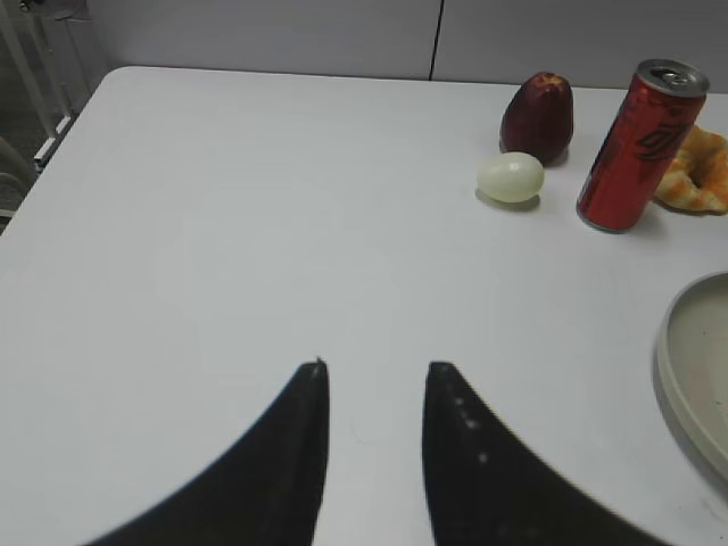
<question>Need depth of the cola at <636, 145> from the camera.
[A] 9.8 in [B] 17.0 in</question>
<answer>B</answer>
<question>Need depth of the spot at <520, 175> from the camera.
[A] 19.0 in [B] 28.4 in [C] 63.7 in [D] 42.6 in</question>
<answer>A</answer>
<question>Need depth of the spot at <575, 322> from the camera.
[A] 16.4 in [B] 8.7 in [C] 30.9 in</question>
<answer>A</answer>
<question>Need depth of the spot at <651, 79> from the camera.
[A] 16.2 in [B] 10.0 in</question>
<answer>A</answer>
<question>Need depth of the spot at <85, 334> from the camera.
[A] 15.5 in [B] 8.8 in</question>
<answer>A</answer>
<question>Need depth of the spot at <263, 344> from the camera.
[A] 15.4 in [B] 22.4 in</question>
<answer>A</answer>
